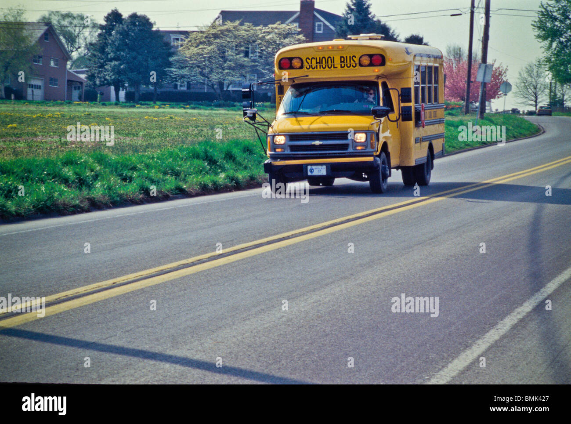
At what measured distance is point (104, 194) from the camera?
1302 centimetres

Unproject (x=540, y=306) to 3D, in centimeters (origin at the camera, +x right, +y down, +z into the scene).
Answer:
(229, 84, 614)

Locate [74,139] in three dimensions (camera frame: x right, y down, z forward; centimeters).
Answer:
(-833, -288, 2700)

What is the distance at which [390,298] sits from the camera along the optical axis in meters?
6.27

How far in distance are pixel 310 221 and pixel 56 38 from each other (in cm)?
7297

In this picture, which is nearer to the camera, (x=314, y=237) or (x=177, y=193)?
(x=314, y=237)

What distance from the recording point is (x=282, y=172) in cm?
1405

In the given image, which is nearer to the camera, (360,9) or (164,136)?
(164,136)

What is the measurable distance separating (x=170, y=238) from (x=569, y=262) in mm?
4992

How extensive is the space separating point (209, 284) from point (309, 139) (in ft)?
24.9

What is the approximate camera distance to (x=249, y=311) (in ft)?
19.1

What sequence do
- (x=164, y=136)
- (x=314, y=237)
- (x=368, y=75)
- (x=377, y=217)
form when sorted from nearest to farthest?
(x=314, y=237) < (x=377, y=217) < (x=368, y=75) < (x=164, y=136)

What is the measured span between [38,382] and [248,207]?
8.19m

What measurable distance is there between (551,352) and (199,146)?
15.1 metres

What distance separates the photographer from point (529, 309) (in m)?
6.02

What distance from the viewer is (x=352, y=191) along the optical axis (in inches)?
589

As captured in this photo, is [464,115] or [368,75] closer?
[368,75]

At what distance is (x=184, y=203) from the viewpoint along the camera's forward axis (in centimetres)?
1318

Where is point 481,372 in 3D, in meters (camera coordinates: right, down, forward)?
(1.30, 1.06, 4.52)

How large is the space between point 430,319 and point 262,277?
193cm

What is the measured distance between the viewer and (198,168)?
55.5 feet

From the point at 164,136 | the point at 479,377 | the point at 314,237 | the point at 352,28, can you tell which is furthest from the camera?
the point at 352,28

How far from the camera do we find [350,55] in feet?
47.2
